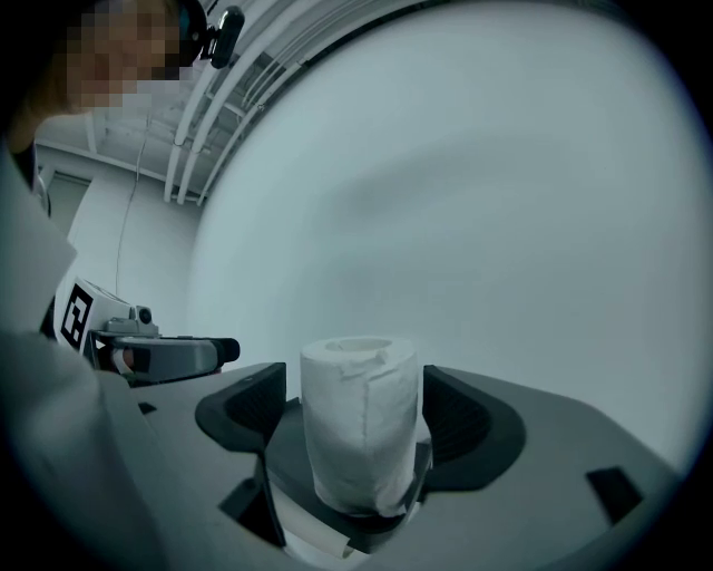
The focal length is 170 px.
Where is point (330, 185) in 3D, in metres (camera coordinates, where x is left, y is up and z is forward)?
(0.040, 0.147, 0.234)

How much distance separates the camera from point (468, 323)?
0.390 ft

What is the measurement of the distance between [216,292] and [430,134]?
0.714m

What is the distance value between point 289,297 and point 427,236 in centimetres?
20.6

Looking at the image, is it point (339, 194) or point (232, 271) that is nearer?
point (339, 194)

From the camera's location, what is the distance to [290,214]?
282 millimetres

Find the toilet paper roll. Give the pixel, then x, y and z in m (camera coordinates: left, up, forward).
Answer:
(359, 385), at (-0.001, -0.038, 0.056)

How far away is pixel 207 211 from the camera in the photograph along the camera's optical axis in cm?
117.2

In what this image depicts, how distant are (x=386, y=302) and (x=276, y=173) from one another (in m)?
0.423

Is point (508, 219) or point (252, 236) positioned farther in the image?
point (252, 236)

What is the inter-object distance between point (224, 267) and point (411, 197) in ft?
1.924

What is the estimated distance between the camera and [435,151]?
0.151m

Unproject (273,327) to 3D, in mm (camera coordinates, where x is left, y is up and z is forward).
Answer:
(139, -76, 260)

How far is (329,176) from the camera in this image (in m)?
0.240

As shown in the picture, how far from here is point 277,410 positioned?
66 millimetres

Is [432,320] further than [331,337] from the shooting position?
No

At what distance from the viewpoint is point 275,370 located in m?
0.069

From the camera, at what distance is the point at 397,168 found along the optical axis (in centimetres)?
17.5
